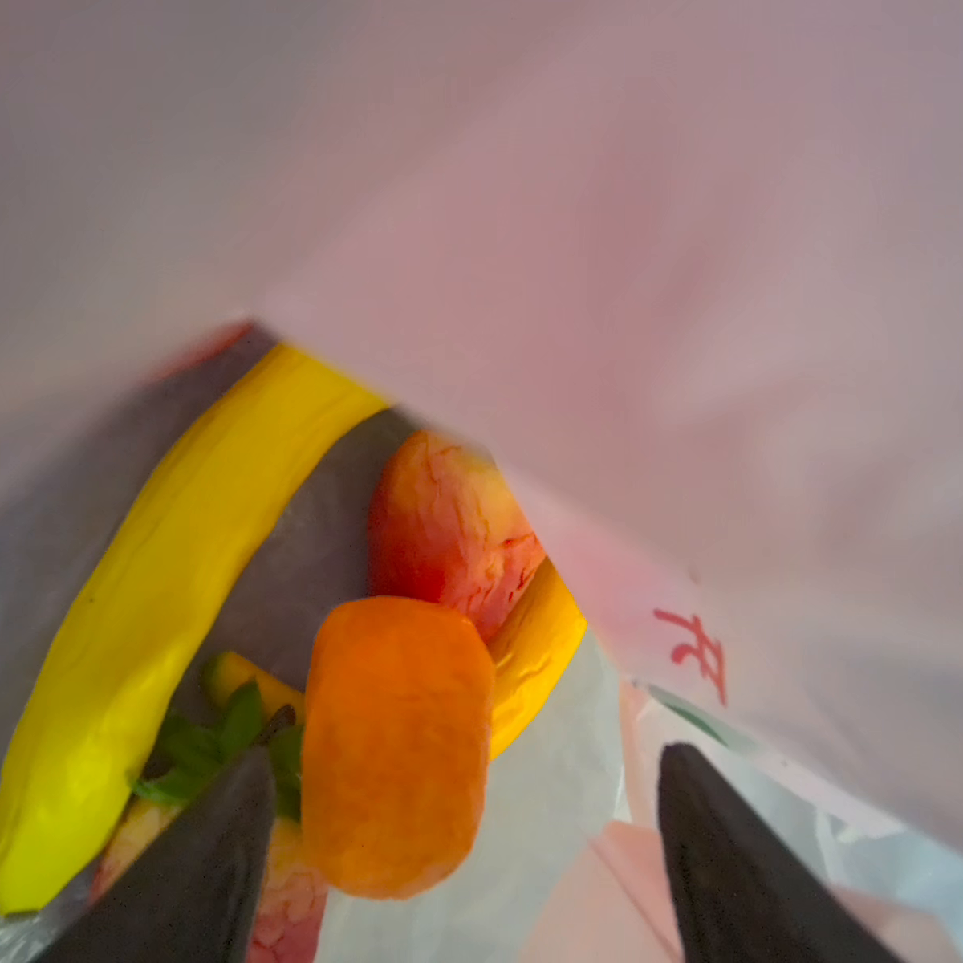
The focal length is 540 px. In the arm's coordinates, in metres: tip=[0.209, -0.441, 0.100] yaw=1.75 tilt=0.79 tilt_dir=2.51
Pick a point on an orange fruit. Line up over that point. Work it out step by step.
Orange fruit: pixel (396, 749)
Spot straight below the gripper: (400, 744)
Offset right in the image ~ 0.000 m
Offset up in the image ~ -0.002 m
Image right, in the arm's axes = (cos(yaw), sin(yaw)) = (cos(1.75), sin(1.75)) = (-0.178, 0.984)
Image up, in the arm's axes = (-sin(yaw), cos(yaw)) = (-0.984, -0.178)
Move = offset right * image right + offset up * image up = 0.000 * (-0.178, 0.984) + (-0.002) * (-0.984, -0.178) = (0.002, 0.000) m
New position = tip + move = (0.209, -0.441) + (0.002, 0.000) = (0.211, -0.441) m
Length of the move = sqrt(0.002**2 + 0.000**2) = 0.002 m
Already lined up (within 0.02 m)? 0.002 < 0.02, so yes
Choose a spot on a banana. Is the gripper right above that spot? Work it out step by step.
Banana: pixel (175, 600)
Spot straight below the gripper: (400, 744)
Offset right in the image ~ -0.036 m
Offset up in the image ~ 0.026 m
Image right, in the arm's axes = (cos(yaw), sin(yaw)) = (cos(1.75), sin(1.75)) = (-0.178, 0.984)
Image up, in the arm's axes = (-sin(yaw), cos(yaw)) = (-0.984, -0.178)
Move = offset right * image right + offset up * image up = -0.036 * (-0.178, 0.984) + 0.026 * (-0.984, -0.178) = (-0.019, -0.040) m
New position = tip + move = (0.209, -0.441) + (-0.019, -0.040) = (0.190, -0.481) m
Length of the move = sqrt((-0.019)**2 + (-0.040)**2) = 0.044 m
Lined up (within 0.02 m)? 0.044 >= 0.02, so no
